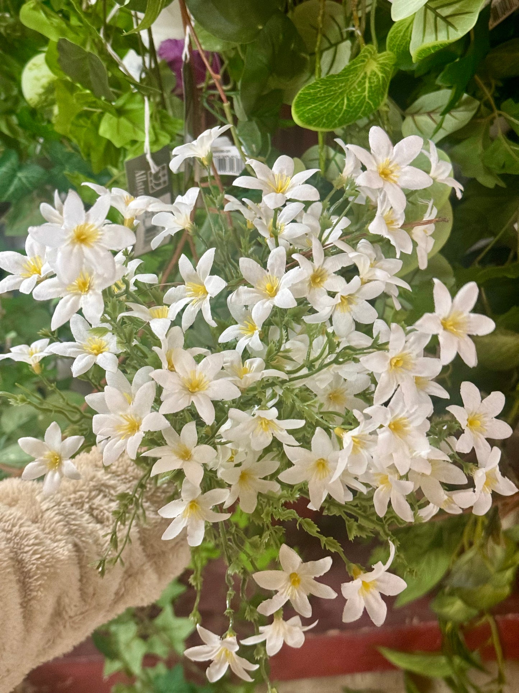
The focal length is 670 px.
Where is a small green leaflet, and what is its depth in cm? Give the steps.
Position in the image: (345, 93)
Endpoints: (297, 123), (394, 61)
Size in pixels = √((394 − 297)² + (123 − 61)²) = 115 px
True size ≈ 7.6 cm
Depth = focal length × true size ÷ size in pixels = 670 × 7.6 ÷ 115 = 44.3 cm
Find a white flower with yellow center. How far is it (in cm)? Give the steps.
Position in the image: (83, 238)
Endpoints: (36, 240), (133, 233)
Size in pixels = √((133 − 36)² + (240 − 233)²) = 97 px
True size ≈ 5.0 cm
Depth = focal length × true size ÷ size in pixels = 670 × 5.0 ÷ 97 = 34.5 cm
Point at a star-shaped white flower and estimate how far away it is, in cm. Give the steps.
Position in the image: (455, 322)
Endpoints: (439, 279), (468, 365)
Size in pixels = √((468 − 439)² + (365 − 279)²) = 91 px
True size ≈ 4.9 cm
Depth = focal length × true size ÷ size in pixels = 670 × 4.9 ÷ 91 = 36.1 cm
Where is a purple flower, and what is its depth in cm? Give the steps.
Position in the image: (176, 61)
Endpoints: (158, 48), (217, 71)
Size in pixels = √((217 − 158)² + (71 − 48)²) = 63 px
True size ≈ 6.0 cm
Depth = focal length × true size ÷ size in pixels = 670 × 6.0 ÷ 63 = 63.8 cm
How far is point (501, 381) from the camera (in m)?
0.618
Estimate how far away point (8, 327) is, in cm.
68.6
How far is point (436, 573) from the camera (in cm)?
64.9
